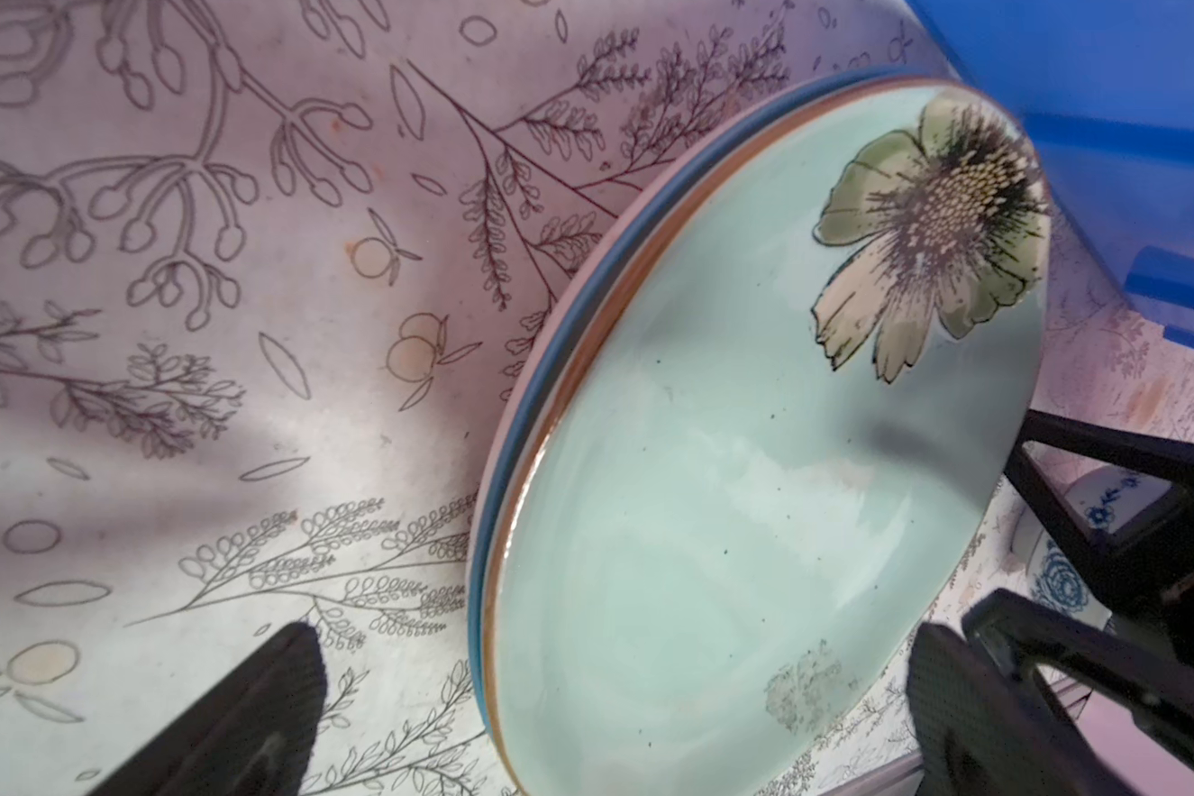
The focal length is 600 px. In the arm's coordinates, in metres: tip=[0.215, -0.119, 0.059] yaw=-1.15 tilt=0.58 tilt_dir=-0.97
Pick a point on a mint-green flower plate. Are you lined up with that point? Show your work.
Mint-green flower plate: at (715, 492)
Spot straight below the gripper: (484, 478)
Error right in the picture ≈ 0.056 m
Error up in the picture ≈ -0.017 m
Picture right, in the arm's axes = (cos(yaw), sin(yaw)) = (cos(-1.15), sin(-1.15)) = (0.408, -0.913)
Picture up, in the arm's axes = (-sin(yaw), cos(yaw)) = (0.913, 0.408)
Move = error right × picture right + error up × picture up = 0.056 × (0.408, -0.913) + (-0.017) × (0.913, 0.408) = (0.007, -0.058) m
Target = tip + move = (0.215, -0.119) + (0.007, -0.058) = (0.222, -0.177) m
Distance to move = √(0.007² + (-0.058)²) = 0.058 m
Lined up (within 0.02 m)? 0.058 ≥ 0.02, so no
